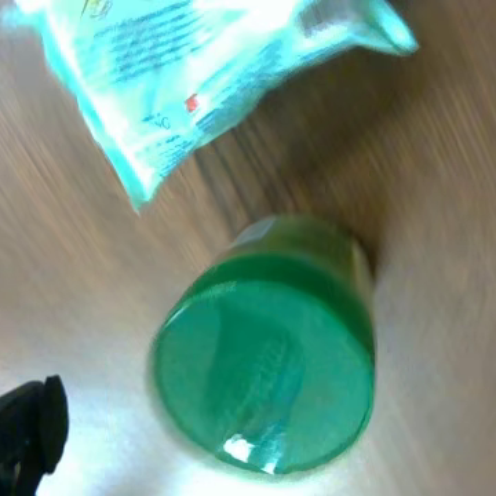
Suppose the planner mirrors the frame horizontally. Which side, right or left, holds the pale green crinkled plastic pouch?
right

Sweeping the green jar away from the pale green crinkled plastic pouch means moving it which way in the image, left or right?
right

